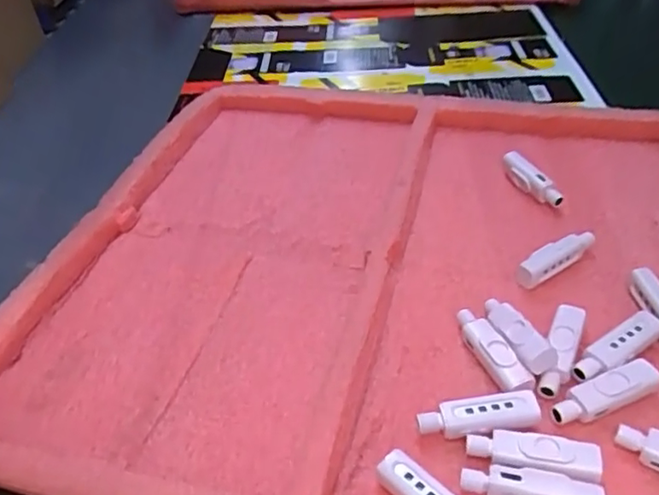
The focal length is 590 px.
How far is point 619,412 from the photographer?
28.4 cm

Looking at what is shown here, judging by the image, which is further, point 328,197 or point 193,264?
point 328,197

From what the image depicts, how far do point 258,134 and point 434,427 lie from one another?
0.318 metres

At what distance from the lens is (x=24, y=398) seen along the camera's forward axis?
31.4cm

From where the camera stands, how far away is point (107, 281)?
0.377 m

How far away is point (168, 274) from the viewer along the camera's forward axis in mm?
378

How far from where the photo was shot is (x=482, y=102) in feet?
1.667

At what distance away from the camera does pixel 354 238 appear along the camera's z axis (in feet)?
1.299

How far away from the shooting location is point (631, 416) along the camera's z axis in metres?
0.284

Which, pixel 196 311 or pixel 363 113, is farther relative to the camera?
pixel 363 113

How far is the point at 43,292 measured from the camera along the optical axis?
35.7 cm

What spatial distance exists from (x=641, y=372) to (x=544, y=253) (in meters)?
0.088

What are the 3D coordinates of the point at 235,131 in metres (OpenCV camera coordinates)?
(-0.083, -0.102, 0.523)

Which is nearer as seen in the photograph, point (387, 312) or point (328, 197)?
point (387, 312)

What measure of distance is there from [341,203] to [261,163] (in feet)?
0.287

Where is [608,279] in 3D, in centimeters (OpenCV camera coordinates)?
(17.3, 2.0, 36.8)

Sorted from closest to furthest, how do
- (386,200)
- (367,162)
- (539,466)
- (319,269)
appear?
1. (539,466)
2. (319,269)
3. (386,200)
4. (367,162)

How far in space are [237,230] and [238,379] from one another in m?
0.123

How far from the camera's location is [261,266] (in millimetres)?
382

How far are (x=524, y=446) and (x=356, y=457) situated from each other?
0.077 m

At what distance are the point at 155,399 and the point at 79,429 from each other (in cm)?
3.8

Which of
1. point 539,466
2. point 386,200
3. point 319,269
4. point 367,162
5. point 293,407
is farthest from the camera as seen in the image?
point 367,162

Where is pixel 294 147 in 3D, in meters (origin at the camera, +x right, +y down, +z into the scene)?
(-0.029, -0.082, 0.487)
